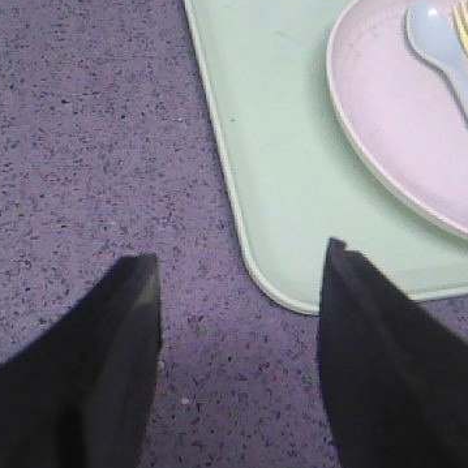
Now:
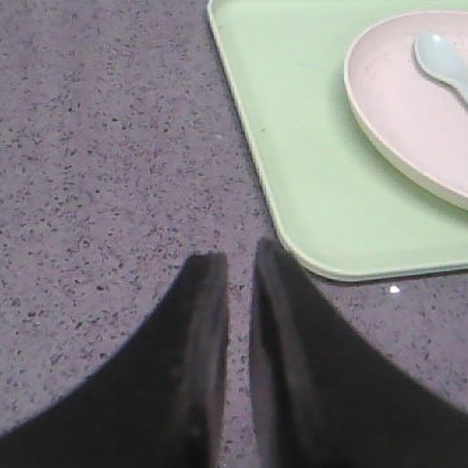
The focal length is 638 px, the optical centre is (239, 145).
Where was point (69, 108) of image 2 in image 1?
[11, 85]
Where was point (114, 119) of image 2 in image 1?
[63, 100]
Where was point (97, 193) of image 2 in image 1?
[41, 198]
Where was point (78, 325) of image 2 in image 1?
hidden
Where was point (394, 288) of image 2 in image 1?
hidden
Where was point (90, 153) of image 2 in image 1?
[35, 145]
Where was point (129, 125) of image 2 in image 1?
[81, 109]
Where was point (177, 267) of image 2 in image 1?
hidden
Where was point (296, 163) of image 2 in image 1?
[267, 163]
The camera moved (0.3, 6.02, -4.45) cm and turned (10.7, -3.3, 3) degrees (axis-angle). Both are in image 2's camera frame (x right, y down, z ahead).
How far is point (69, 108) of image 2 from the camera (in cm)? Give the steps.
In image 1: (11, 85)
Lens distortion: small
Without the rotation = (11, 85) rotated by (-10.7, 3.3, -3) degrees = (52, 215)
Disparity in y = 215 - 108 = 107 px
Pixels from centre = 215 - 145 = 70 px
Depth = (focal length * move down - pixels from centre * move ahead) / disparity = (638 * 6.02 - 70 * (-4.45)) / 107 = (3840.76 - (-311.5)) / 107 = 4152.26 / 107 = 38.8 cm
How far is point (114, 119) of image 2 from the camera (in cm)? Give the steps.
In image 1: (63, 100)
Lens distortion: small
Without the rotation = (63, 100) rotated by (-10.7, 3.3, -3) degrees = (102, 228)
Disparity in y = 228 - 119 = 109 px
Pixels from centre = 228 - 145 = 83 px
Depth = (focal length * move down - pixels from centre * move ahead) / disparity = (638 * 6.02 - 83 * (-4.45)) / 109 = (3840.76 - (-369.35)) / 109 = 4210.11 / 109 = 38.6 cm
